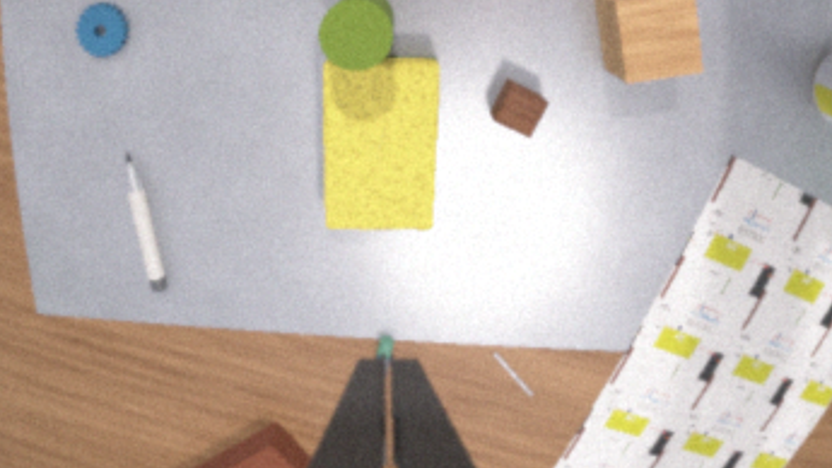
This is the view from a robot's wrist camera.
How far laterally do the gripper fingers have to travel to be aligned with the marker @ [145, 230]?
left: 15.5 cm

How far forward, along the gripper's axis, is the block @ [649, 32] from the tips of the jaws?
27.4 cm

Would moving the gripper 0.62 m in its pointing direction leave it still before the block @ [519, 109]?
no

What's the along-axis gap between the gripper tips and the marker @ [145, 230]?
32.0 cm

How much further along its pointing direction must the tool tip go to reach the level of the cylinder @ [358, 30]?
24.2 cm

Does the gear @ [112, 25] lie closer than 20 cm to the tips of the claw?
no

